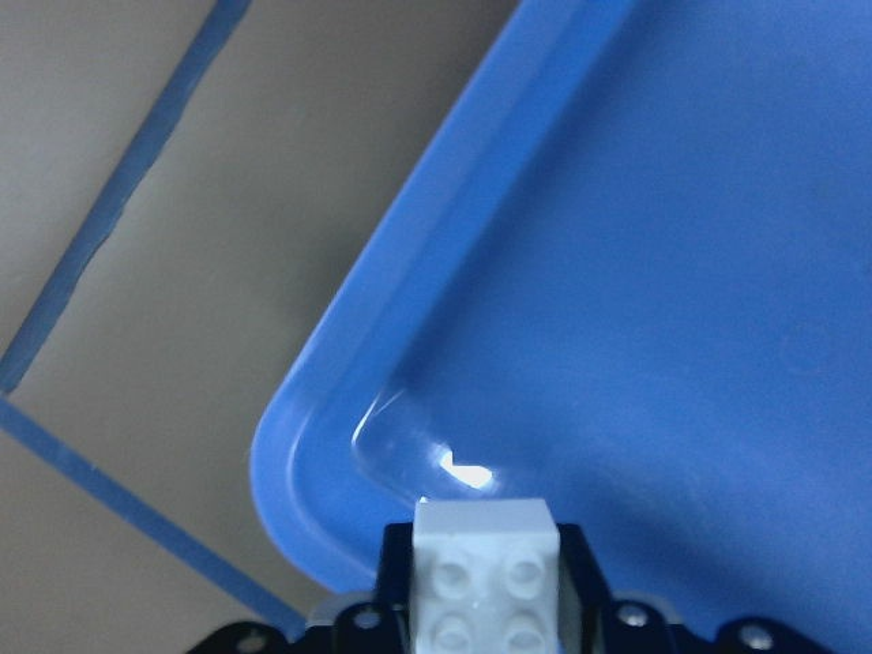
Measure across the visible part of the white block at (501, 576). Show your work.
Real size ≈ 3.2 cm
Edges: (412, 576), (559, 576)
Apparent size = 559 - 412 = 147 px
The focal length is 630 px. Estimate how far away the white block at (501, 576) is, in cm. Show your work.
Depth = focal length * real size / apparent size = 630 * 3.2 / 147 = 13.7 cm
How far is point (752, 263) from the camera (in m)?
0.200
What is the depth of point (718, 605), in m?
0.214
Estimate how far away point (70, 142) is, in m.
0.215
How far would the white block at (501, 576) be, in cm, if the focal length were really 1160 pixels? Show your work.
Depth = focal length * real size / apparent size = 1160 * 3.2 / 147 = 25.3 cm
